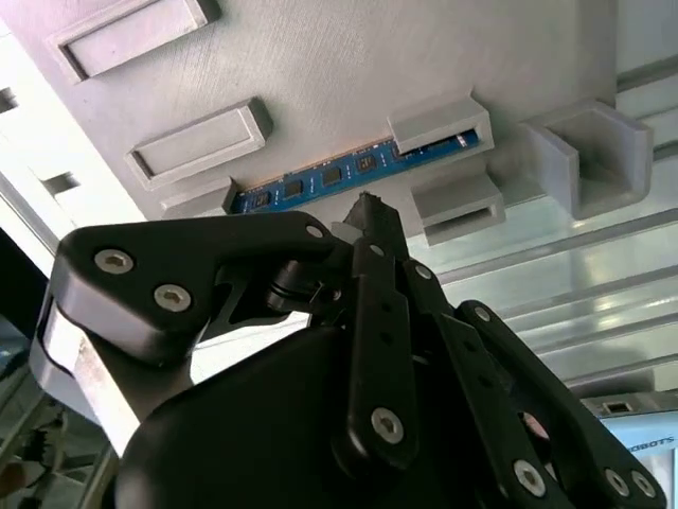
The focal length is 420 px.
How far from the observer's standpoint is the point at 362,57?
0.164 metres

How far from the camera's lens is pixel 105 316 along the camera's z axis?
0.236 ft

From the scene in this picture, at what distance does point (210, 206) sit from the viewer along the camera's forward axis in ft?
0.584

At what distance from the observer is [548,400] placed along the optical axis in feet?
0.327

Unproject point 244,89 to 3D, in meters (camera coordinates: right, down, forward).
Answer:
(-0.038, -0.065, 0.170)

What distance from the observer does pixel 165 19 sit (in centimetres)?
14.6

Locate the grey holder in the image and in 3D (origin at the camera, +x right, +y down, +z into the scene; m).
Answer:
(254, 123), at (-0.033, -0.050, 0.166)

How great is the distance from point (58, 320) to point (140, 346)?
0.059 feet

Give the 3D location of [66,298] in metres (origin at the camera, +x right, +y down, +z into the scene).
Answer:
(-0.048, 0.008, 0.073)

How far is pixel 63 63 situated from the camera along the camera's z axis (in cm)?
15.2

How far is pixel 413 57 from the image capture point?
0.165 metres

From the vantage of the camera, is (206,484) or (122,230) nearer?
(206,484)

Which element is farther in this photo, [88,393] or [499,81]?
[499,81]

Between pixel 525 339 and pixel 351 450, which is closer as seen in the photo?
pixel 351 450

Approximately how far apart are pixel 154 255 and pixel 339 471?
0.176 ft

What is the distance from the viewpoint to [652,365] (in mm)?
282

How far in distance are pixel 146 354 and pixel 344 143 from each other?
134mm

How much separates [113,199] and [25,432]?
1.194 m
